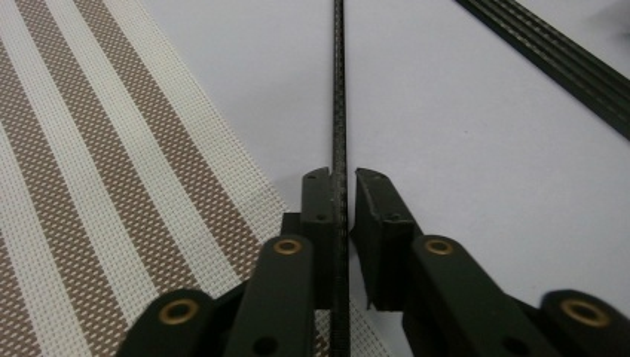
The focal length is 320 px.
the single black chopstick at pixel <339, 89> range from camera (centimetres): 13.2
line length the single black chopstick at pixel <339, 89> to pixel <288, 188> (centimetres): 4.7
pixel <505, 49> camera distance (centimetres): 14.6
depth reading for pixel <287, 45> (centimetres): 14.5
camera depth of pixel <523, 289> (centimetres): 10.3
